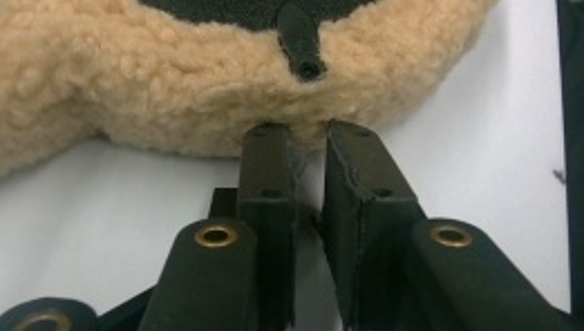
In this image, is the spot at (517,112) over 7 inches away from the camera? Format: JSON
Answer: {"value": false}
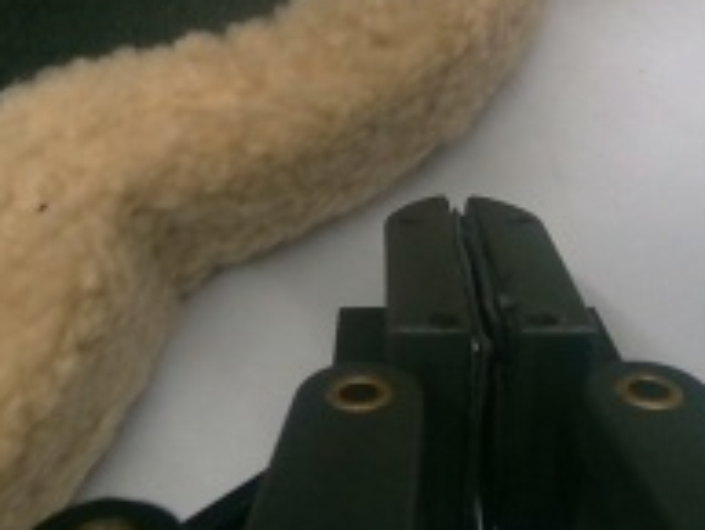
In this image, is the spot at (414,363) over 2 inches away from the camera? Format: JSON
Answer: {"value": true}
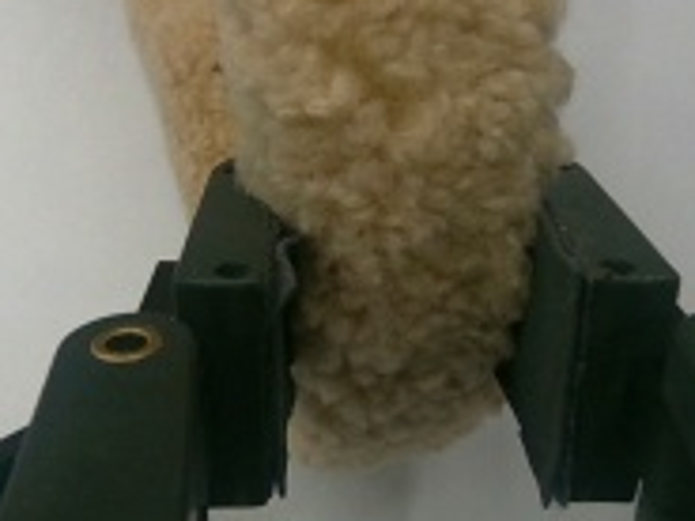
In this image, is the spot at (545,251) over 2 inches away from the camera? Format: JSON
Answer: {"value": true}
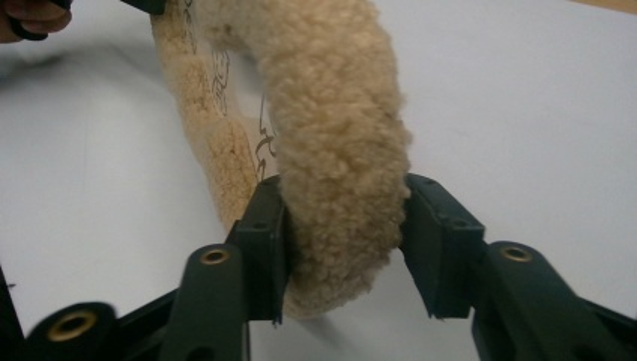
In this image, is the spot at (628,212) over 3 inches away from the camera? Format: JSON
Answer: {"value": true}
